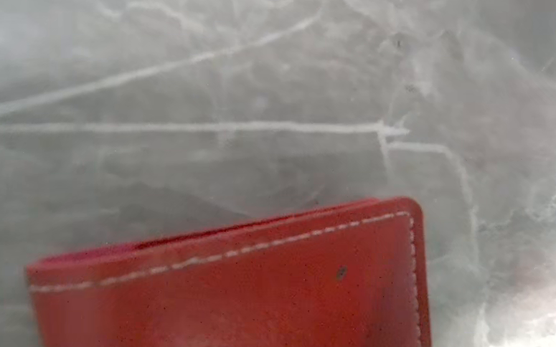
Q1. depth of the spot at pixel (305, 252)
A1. ~87 millimeters

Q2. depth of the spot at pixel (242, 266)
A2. ~82 millimeters

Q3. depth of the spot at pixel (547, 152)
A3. ~140 millimeters

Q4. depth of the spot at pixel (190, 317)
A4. ~77 millimeters

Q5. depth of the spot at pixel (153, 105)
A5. ~96 millimeters

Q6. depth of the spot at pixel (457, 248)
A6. ~123 millimeters

